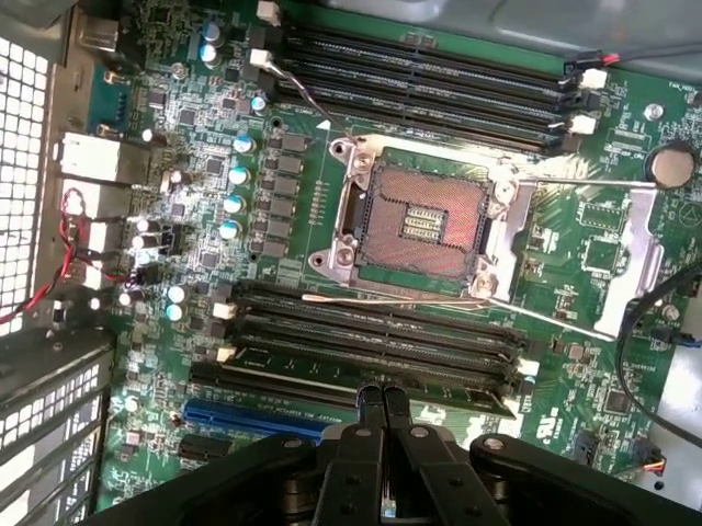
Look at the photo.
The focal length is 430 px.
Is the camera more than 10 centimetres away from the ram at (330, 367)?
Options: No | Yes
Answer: Yes
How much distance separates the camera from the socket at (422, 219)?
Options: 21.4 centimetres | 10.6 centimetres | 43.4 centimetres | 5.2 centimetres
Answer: 21.4 centimetres
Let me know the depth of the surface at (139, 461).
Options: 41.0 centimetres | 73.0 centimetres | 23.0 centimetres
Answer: 23.0 centimetres
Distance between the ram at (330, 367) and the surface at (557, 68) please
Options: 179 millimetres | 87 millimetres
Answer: 179 millimetres
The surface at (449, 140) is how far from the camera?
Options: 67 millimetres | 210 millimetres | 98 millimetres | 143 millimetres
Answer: 210 millimetres
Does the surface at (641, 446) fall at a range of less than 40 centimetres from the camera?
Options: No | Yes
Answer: Yes
